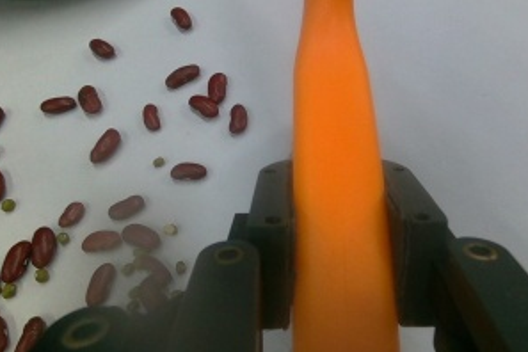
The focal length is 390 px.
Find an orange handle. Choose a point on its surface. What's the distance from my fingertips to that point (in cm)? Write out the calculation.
Where the fingertips would meet: at (328, 199), depth ~ 11.2 cm
Orange handle: at (344, 301), depth ~ 7.7 cm
Forward = object depth - fingertip depth = 7.7 - 11.2 = -3.5 cm
Right of the fingertips ~ 0.0 cm
Down from the fingertips ~ 1.8 cm
Total distance = sqrt(forward**2 + right**2 + down**2) = sqrt((-3.5)**2 + 0.0**2 + 1.8**2) = 3.9 cm
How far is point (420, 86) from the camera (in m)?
0.187
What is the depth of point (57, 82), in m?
0.190
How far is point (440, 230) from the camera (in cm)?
7.5
